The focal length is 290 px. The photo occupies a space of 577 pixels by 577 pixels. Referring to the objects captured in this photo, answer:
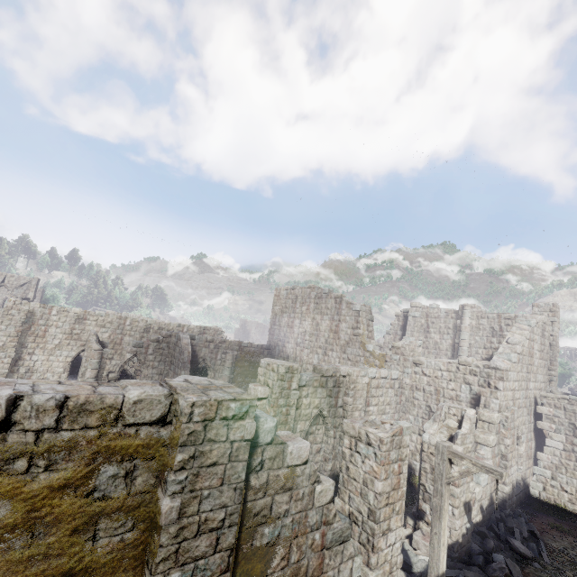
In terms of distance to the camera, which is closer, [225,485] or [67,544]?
[67,544]

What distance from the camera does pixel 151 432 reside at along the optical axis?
14.1ft

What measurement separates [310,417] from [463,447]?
5.87m

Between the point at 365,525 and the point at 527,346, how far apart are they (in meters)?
15.5

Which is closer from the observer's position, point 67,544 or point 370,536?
point 67,544

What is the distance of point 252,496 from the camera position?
5312mm

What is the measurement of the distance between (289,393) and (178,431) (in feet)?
26.5

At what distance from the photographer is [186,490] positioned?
14.0 ft

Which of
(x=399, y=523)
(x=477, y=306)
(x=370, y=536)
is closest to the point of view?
(x=370, y=536)

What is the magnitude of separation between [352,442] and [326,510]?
195cm

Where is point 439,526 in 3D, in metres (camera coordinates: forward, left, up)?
(7.16, -3.75, -5.92)

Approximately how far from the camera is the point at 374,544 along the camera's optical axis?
701cm

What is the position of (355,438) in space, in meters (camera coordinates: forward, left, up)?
(7.99, -1.86, -4.16)

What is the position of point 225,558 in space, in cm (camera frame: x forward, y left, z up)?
(460, 100, -431)

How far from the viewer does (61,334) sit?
21688 millimetres

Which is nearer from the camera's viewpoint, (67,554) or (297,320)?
(67,554)

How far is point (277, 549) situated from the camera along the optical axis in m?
5.61

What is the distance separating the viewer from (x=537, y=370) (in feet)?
59.2

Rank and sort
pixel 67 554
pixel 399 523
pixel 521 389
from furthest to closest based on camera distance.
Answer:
1. pixel 521 389
2. pixel 399 523
3. pixel 67 554

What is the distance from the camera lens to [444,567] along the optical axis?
7.09m

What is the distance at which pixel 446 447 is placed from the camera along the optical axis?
7406mm

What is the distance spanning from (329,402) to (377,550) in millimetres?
6698

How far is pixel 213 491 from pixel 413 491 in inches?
597
